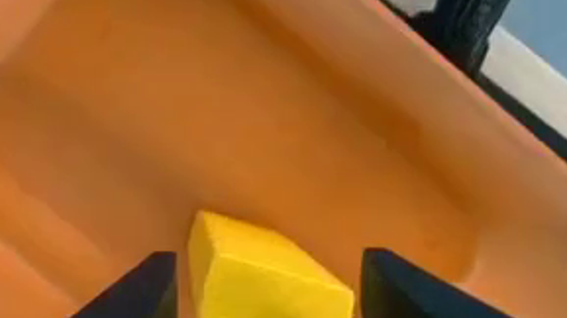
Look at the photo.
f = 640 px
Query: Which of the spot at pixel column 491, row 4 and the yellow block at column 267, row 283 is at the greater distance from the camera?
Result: the spot at pixel column 491, row 4
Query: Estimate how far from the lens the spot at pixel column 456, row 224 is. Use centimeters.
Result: 23.0 centimeters
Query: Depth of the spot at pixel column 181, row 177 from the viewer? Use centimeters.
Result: 21.5 centimeters
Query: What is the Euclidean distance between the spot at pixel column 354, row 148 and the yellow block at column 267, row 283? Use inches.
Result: 4.3 inches
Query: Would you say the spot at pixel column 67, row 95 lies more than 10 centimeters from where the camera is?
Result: yes
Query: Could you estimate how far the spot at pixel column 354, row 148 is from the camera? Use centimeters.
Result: 22.4 centimeters
